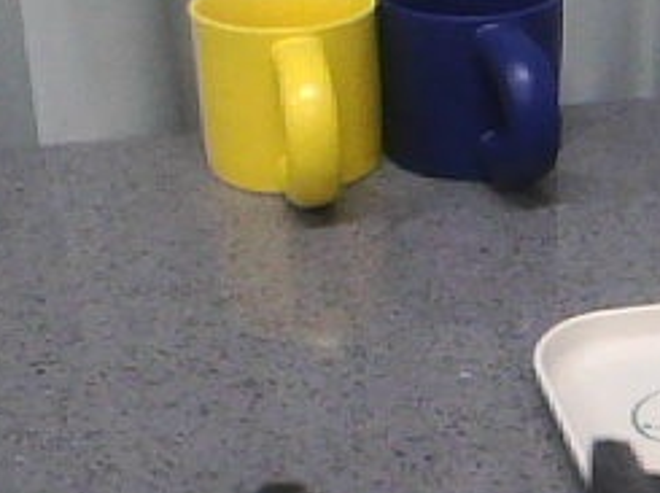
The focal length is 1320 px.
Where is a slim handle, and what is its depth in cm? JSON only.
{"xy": [518, 152], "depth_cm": 59.0}
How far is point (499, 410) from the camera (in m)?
0.459
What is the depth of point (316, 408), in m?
0.462
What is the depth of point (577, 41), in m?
0.707
